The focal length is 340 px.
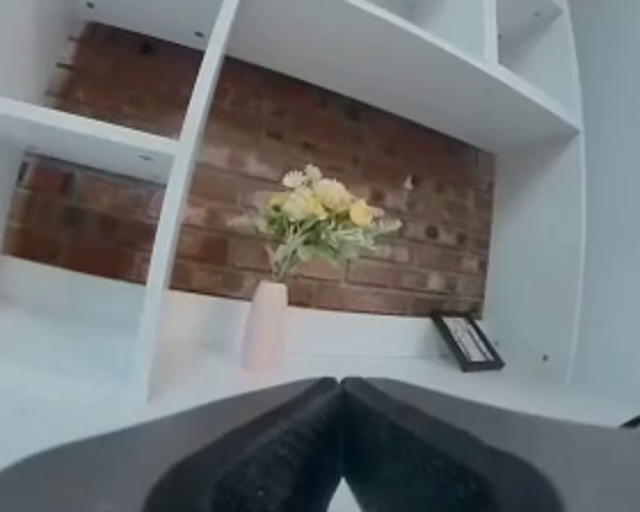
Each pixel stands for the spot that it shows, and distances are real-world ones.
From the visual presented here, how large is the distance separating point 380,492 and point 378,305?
2.206 feet

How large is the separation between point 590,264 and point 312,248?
2.645ft

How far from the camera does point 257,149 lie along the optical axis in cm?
63.6

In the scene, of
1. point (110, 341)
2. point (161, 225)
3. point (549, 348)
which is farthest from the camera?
point (549, 348)

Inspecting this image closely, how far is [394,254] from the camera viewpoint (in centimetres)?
76.6

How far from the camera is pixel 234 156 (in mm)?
620

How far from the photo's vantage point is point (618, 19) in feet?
2.206

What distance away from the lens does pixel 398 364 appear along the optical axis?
2.003 ft

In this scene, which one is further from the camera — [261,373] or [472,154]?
[472,154]

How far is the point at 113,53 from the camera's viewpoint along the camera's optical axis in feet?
1.692

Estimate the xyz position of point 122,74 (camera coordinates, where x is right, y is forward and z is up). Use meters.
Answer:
(-0.367, 0.527, 0.319)

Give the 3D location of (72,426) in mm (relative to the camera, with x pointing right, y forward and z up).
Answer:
(-192, 231, -138)

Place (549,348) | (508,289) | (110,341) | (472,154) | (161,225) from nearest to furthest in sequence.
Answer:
1. (161,225)
2. (110,341)
3. (549,348)
4. (508,289)
5. (472,154)

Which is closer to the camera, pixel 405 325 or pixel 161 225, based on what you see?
pixel 161 225

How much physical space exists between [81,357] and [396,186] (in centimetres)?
66.5

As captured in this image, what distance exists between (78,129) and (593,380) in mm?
1140

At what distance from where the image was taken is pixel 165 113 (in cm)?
56.5

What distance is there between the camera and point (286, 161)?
66.0 centimetres

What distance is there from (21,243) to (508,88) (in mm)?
864

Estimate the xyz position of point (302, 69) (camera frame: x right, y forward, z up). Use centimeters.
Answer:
(-3.3, 55.2, 32.8)

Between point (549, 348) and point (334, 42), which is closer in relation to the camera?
point (334, 42)

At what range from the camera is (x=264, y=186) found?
64.6 cm

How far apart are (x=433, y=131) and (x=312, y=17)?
0.493 m
